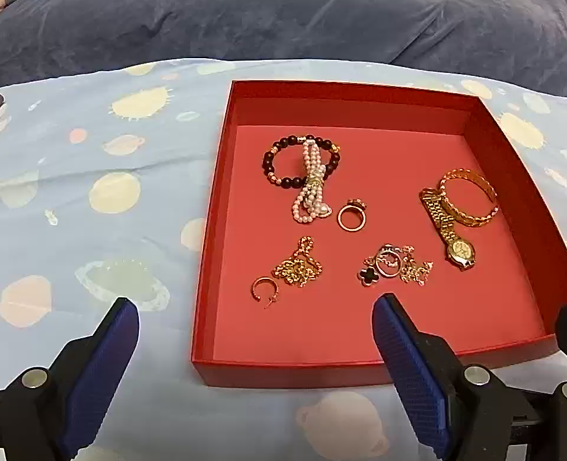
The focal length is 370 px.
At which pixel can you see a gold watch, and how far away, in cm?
[448,225], 26.4 cm

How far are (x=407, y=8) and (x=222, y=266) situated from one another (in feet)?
2.630

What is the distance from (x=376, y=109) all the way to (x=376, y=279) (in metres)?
0.170

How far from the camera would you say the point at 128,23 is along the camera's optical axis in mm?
715

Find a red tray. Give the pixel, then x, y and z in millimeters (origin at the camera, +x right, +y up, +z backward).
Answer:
[217, 195], at (-42, 22, -232)

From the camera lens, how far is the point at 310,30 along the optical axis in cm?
75.0

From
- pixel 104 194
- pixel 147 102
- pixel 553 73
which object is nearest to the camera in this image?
pixel 104 194

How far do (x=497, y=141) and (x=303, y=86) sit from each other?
0.182 metres

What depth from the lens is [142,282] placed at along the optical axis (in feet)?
0.756

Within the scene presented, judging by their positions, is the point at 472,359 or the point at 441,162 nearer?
the point at 472,359

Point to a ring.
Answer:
(352, 217)

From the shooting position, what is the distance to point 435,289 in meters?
0.237

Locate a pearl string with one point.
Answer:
(312,190)

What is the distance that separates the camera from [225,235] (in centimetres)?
25.7

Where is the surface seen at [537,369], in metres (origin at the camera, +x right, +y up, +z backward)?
(0.175, -0.098, -0.196)

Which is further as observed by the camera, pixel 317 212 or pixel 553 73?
pixel 553 73

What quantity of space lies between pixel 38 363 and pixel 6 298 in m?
0.063

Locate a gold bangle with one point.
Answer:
(469,198)

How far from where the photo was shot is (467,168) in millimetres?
311

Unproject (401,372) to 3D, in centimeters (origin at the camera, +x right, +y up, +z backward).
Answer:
(3.3, -3.9, -9.3)

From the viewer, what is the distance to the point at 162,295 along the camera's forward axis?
0.226 m

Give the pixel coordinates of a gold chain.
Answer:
(298, 267)

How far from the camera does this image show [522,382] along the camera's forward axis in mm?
191
